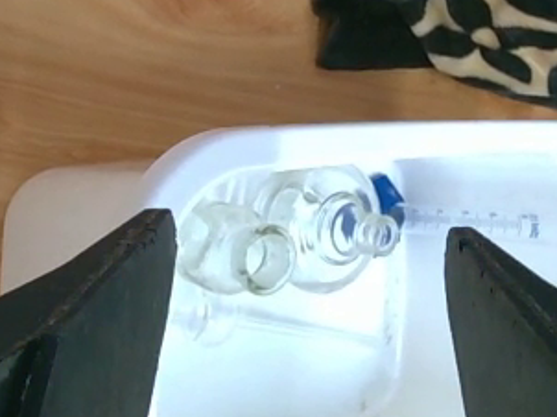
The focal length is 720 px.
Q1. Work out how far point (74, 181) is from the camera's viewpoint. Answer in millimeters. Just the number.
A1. 317

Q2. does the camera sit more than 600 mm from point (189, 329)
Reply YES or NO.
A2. NO

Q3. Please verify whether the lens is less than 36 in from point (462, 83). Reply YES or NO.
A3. YES

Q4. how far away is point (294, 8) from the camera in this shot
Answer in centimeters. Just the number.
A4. 44.9

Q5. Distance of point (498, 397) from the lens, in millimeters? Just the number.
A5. 104

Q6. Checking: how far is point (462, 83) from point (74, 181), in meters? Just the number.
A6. 0.348

